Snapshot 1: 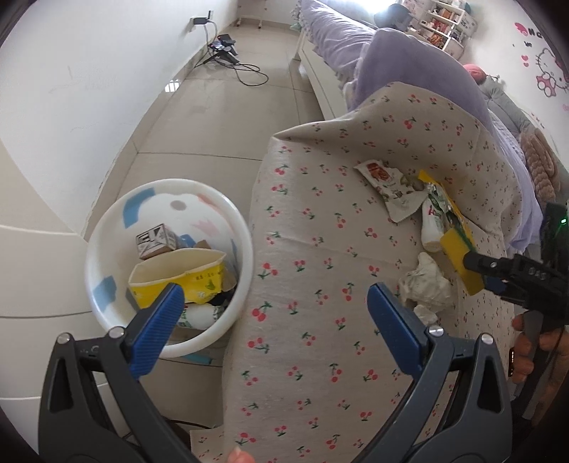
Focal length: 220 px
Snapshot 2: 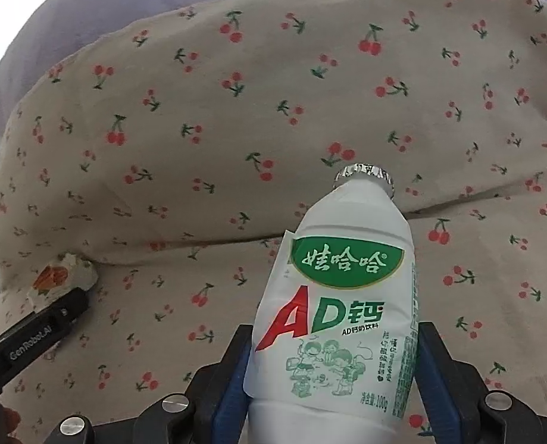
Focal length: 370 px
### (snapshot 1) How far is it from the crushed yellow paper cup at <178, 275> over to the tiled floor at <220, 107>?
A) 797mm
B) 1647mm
A

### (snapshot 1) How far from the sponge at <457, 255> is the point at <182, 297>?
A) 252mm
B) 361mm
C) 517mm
A

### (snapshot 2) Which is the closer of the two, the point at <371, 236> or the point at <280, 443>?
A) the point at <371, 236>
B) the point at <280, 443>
B

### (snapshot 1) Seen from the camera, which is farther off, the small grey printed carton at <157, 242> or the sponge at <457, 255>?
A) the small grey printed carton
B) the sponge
A

